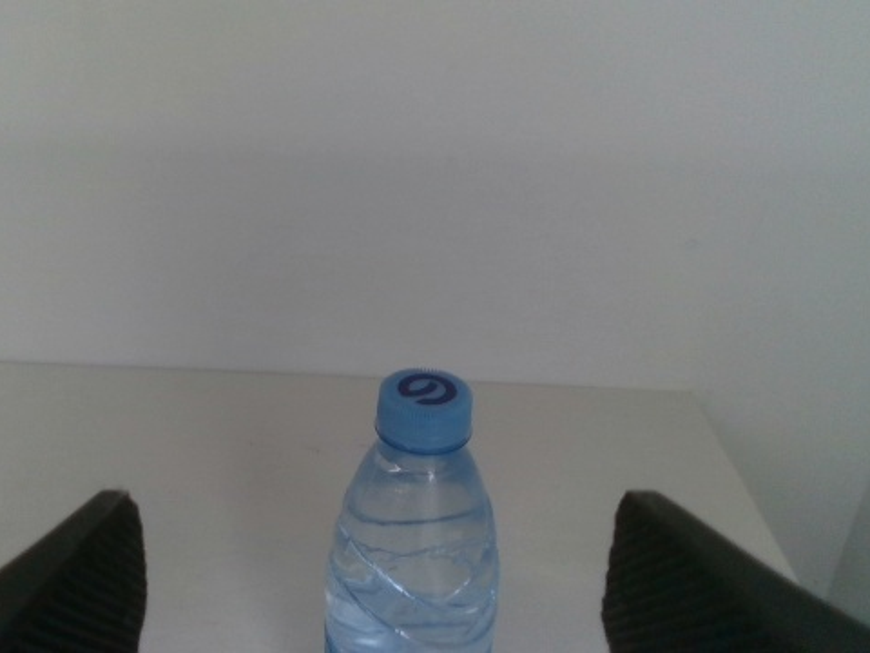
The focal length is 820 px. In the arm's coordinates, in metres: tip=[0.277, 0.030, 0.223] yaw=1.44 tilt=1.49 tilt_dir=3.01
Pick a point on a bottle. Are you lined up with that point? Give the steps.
Bottle: at (419, 528)
Going straight down, the gripper lands: below the picture
Error right in the picture: about 0.022 m
Error up in the picture: about 0.117 m
Picture right, in the arm's axes = (cos(yaw), sin(yaw)) = (cos(1.44), sin(1.44)) = (0.130, 0.991)
Picture up, in the arm's axes = (-sin(yaw), cos(yaw)) = (-0.991, 0.130)
Move = error right * picture right + error up * picture up = 0.022 * (0.130, 0.991) + 0.117 * (-0.991, 0.130) = (-0.113, 0.037) m
Goal = tip + move = (0.277, 0.030) + (-0.113, 0.037) = (0.164, 0.067) m
Distance to move = sqrt((-0.113)^2 + 0.037^2) = 0.119 m
Lined up (within 0.02 m)? 0.119 >= 0.02, so no
